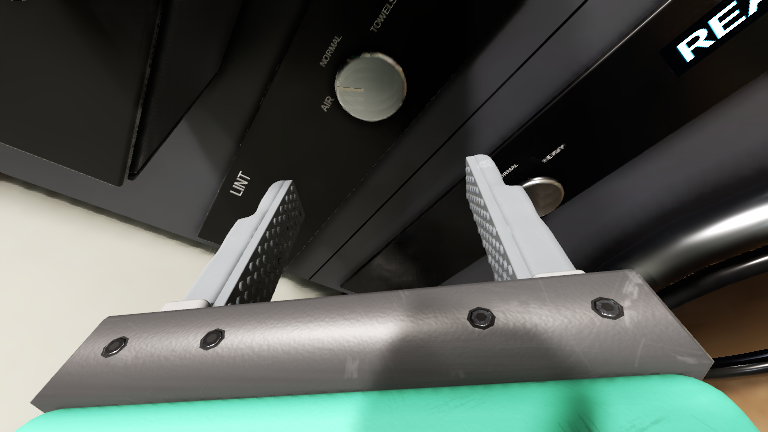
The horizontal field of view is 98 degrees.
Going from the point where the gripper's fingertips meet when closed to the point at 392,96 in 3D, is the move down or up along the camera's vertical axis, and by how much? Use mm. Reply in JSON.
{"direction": "up", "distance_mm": 73}

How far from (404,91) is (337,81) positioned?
0.05m

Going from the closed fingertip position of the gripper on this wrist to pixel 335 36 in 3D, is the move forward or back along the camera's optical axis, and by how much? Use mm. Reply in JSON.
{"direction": "forward", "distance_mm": 78}

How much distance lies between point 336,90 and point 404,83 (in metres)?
0.05

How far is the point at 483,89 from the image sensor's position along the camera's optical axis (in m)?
0.27

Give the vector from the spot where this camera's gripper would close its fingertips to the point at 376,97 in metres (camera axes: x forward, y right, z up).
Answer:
(0.089, -0.004, 0.073)

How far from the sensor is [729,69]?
0.25 m

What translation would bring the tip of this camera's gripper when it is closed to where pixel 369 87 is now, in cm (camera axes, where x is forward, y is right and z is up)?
(8.4, -0.9, 7.8)

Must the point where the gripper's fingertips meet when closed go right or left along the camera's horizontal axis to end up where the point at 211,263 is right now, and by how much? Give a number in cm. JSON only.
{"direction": "left", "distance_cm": 5.3}

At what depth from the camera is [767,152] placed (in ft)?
1.02

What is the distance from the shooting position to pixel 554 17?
0.23m

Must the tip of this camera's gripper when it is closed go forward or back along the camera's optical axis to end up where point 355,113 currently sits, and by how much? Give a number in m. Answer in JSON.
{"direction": "forward", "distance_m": 0.098}

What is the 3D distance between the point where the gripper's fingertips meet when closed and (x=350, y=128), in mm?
146

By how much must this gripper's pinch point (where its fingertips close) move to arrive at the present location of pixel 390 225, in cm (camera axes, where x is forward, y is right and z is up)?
(22.8, 0.9, -2.4)

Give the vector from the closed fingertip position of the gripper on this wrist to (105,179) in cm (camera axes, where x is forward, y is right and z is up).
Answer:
(0.5, -13.0, 0.4)

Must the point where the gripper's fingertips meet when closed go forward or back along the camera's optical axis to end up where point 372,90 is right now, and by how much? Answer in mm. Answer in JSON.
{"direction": "forward", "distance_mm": 86}

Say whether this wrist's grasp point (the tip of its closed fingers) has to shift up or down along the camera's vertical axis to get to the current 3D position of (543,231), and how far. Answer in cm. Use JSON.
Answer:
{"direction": "down", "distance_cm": 1.7}

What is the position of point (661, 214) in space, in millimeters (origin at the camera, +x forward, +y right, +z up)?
(370, 307, 2)

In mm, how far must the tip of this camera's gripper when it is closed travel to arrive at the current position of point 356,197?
198

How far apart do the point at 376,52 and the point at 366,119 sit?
0.05m
